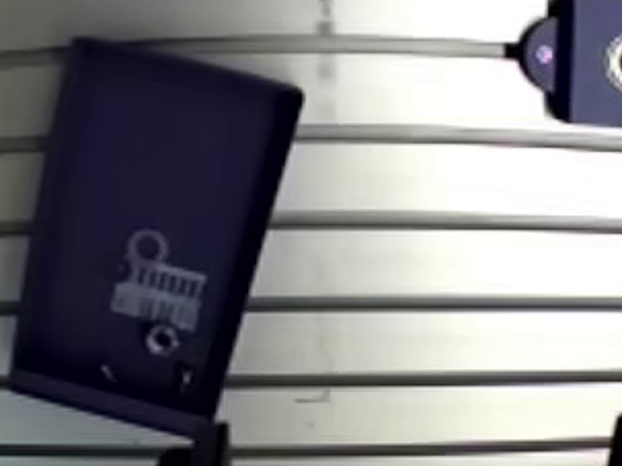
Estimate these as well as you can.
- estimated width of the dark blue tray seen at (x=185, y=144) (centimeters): 12.7
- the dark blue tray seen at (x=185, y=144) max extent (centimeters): 20.9
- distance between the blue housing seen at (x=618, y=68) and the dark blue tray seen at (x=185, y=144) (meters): 0.243
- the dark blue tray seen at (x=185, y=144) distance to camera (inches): 16.6
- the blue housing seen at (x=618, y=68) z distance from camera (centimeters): 38.4
